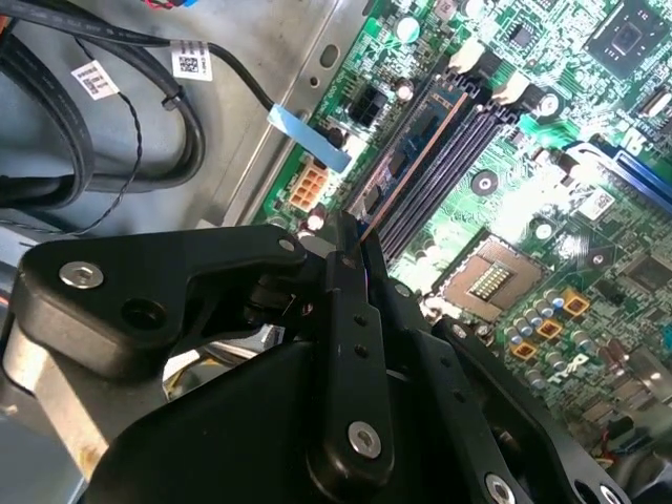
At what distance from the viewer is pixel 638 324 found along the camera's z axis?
227 mm

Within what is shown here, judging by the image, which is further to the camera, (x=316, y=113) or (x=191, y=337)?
(x=316, y=113)

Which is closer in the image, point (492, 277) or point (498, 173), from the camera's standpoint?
point (498, 173)

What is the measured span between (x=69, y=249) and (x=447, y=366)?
0.078 m

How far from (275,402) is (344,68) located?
134mm

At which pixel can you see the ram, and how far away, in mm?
(415,142), 171 mm

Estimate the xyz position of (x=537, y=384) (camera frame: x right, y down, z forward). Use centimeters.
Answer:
(11.6, 7.7, 23.7)

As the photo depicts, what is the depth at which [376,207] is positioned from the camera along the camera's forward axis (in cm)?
17.8

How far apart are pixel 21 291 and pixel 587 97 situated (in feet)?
0.641

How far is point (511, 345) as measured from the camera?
0.227m

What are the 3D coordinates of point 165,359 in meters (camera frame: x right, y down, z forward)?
(-0.029, 0.018, 0.070)

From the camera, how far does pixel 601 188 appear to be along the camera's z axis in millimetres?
186

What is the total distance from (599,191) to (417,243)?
0.085m

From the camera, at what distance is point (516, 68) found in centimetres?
16.1

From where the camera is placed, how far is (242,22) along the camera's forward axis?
0.167m

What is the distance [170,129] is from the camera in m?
0.188

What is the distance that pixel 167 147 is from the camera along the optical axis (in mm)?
192

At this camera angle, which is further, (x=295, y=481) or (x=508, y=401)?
(x=508, y=401)
